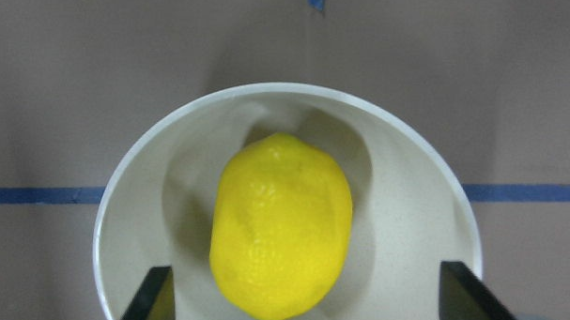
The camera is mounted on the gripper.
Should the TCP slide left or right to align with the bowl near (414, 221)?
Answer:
right
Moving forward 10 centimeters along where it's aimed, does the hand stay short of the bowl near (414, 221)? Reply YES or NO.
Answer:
NO
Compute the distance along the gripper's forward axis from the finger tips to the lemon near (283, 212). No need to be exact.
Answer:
around 2 centimeters
